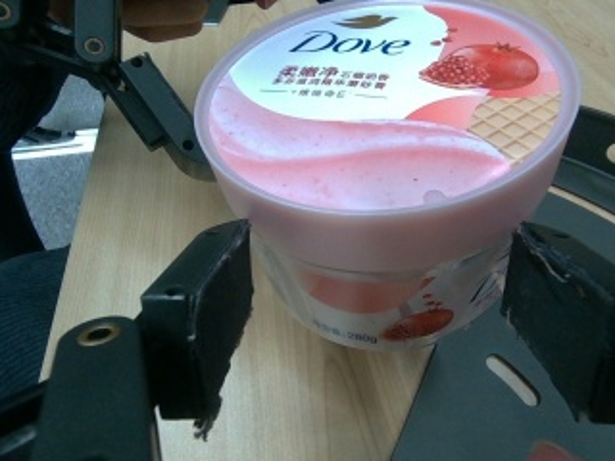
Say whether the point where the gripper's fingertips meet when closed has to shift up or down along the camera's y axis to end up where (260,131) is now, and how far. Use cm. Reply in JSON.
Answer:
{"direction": "up", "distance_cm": 2.7}

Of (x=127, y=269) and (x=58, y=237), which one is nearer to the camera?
(x=127, y=269)

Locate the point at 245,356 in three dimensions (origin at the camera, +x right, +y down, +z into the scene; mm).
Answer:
(-28, 57, 190)

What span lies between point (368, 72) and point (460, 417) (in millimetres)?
143

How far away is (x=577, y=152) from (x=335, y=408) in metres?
0.207

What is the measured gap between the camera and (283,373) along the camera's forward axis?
0.184 meters

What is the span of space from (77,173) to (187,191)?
1048 mm

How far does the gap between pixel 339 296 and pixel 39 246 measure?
1.371 feet

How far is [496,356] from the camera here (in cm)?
18.1

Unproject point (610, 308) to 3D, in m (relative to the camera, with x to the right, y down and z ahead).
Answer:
(0.046, 0.012, 0.060)

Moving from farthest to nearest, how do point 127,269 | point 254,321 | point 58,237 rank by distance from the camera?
point 58,237
point 127,269
point 254,321

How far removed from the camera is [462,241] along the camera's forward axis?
0.076 metres

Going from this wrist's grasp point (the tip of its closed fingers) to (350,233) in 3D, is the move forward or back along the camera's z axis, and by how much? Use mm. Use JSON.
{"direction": "back", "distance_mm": 39}

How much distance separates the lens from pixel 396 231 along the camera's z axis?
0.071 metres

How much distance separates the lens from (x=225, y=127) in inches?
3.51

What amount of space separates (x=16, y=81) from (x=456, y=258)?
25.2 cm

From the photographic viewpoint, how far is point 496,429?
0.535ft

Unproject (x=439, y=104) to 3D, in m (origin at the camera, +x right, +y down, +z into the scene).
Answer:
(0.027, -0.026, 0.084)

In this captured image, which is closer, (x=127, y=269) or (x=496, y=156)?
(x=496, y=156)

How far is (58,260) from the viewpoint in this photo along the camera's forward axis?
28.8 centimetres

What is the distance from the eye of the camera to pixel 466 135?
78 millimetres

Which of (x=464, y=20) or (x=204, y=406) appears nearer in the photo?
(x=204, y=406)

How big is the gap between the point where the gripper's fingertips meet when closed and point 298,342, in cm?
9.5

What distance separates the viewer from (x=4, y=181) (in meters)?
0.354

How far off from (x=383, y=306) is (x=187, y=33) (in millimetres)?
176

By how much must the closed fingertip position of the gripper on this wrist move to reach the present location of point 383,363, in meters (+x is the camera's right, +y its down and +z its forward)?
(0.017, 0.053, 0.072)

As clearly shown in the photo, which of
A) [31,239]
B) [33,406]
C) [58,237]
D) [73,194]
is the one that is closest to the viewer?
[33,406]
